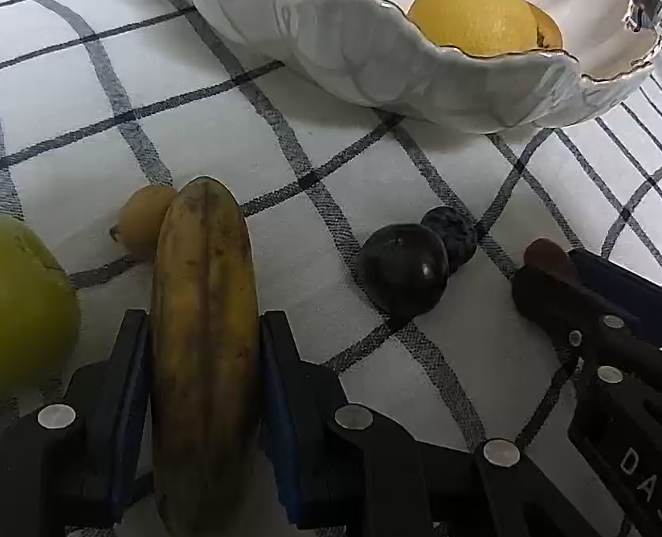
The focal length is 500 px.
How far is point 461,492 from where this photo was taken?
0.07 metres

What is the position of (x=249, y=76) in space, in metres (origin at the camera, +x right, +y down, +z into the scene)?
(-0.033, -0.083, 0.201)

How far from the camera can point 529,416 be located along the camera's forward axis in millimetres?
152

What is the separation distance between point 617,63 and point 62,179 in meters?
0.26

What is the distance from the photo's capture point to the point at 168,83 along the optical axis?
18.7 cm

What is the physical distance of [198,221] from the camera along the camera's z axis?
0.11m

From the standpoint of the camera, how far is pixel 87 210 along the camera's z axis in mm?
147

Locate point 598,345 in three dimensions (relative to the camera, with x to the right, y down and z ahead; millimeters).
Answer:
(73, 22, 118)

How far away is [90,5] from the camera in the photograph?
206 mm

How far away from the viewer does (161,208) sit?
5.44 inches

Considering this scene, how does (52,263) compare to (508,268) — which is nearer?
(52,263)

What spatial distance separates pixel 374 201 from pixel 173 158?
2.95 inches

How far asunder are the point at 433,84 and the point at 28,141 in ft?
0.48

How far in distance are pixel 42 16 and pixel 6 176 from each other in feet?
0.37

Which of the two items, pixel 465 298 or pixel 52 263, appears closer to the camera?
pixel 52 263

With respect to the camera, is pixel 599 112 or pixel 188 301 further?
pixel 599 112

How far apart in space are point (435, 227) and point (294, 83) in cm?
9.3

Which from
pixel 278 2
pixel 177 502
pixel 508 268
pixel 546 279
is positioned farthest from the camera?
pixel 508 268

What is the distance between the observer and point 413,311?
0.486 feet

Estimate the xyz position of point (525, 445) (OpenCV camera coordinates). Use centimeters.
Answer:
(6.6, 5.8, 14.6)

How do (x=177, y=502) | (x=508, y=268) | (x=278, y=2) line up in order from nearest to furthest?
(x=177, y=502), (x=278, y=2), (x=508, y=268)

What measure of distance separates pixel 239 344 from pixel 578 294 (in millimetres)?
106

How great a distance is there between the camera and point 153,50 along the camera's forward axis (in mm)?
196
